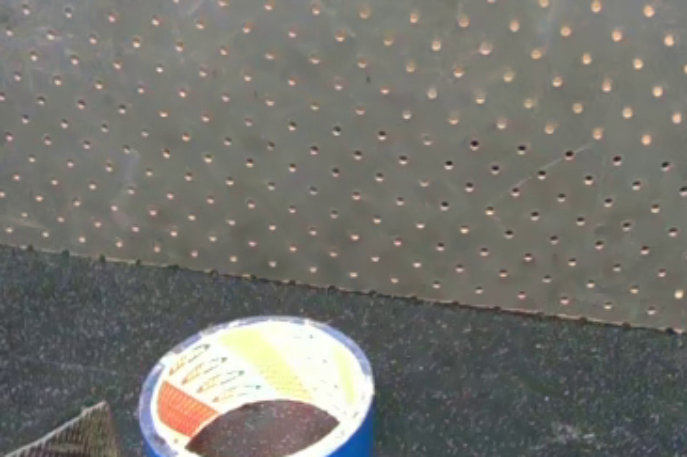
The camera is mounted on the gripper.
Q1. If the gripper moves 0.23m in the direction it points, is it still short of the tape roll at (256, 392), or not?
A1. Nope

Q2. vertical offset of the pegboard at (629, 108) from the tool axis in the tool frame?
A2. Down: 0.025m

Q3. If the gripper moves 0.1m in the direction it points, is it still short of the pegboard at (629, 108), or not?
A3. Yep

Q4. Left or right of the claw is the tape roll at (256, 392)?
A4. Left

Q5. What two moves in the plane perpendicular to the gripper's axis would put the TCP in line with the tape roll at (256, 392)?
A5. Left: 0.076m, down: 0.142m

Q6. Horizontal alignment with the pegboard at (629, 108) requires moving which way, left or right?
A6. Right

